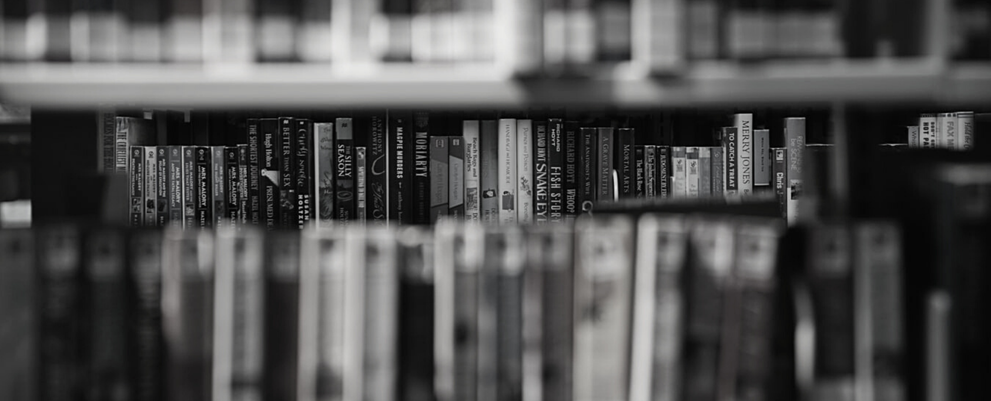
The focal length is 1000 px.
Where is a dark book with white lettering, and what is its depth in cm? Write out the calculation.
Pixel: (344, 170)
Edge pixels: (344, 118), (345, 224)
Span in the image = √((345 − 344)² + (224 − 118)²) = 106 px
Physical span ≈ 18.2 cm
Distance from the camera = focal length × physical span / span in the image = 1000 × 18.2 / 106 = 171.7 cm
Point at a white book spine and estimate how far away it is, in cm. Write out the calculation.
Pixel: (506, 170)
Edge pixels: (506, 119), (508, 223)
Span in the image = √((508 − 506)² + (223 − 119)²) = 104 px
Physical span ≈ 17.9 cm
Distance from the camera = focal length × physical span / span in the image = 1000 × 17.9 / 104 = 172.1 cm
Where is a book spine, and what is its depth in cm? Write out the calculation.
Pixel: (287, 172)
Edge pixels: (287, 117), (287, 227)
Span in the image = 227 − 117 = 110 px
Physical span ≈ 18.9 cm
Distance from the camera = focal length × physical span / span in the image = 1000 × 18.9 / 110 = 171.8 cm
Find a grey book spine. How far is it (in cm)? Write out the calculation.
Pixel: (378, 170)
Edge pixels: (378, 114), (378, 222)
Span in the image = 222 − 114 = 108 px
Physical span ≈ 18.6 cm
Distance from the camera = focal length × physical span / span in the image = 1000 × 18.6 / 108 = 172.2 cm
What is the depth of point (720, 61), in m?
1.279
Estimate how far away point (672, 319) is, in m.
1.229
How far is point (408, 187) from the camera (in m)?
1.722
